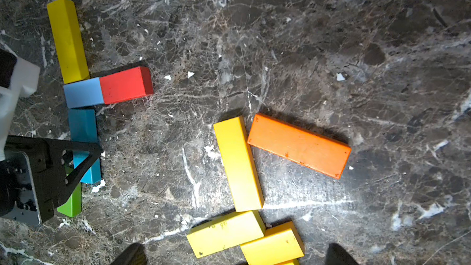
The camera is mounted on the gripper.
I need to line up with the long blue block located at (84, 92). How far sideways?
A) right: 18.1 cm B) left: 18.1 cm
B)
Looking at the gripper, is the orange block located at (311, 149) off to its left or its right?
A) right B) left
A)
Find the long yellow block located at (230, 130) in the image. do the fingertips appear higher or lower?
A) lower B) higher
A)
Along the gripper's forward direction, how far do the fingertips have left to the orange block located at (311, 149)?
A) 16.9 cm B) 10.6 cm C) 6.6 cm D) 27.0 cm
B)
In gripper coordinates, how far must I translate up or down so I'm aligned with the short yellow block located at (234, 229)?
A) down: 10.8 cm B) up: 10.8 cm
A)
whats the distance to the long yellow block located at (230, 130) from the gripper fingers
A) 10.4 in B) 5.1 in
B)
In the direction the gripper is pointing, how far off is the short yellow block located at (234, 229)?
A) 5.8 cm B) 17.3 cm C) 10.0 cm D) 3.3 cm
C)
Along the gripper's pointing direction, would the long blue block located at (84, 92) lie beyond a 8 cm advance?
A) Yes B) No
A)
